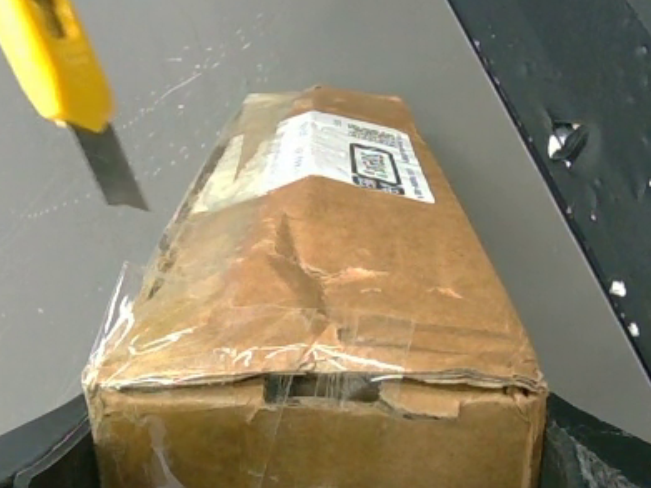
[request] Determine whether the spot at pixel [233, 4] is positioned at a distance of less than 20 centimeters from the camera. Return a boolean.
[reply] false
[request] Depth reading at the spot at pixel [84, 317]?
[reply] Around 47.1 centimeters.
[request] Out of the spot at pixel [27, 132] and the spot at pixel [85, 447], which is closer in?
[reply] The spot at pixel [85, 447] is the nearer one.
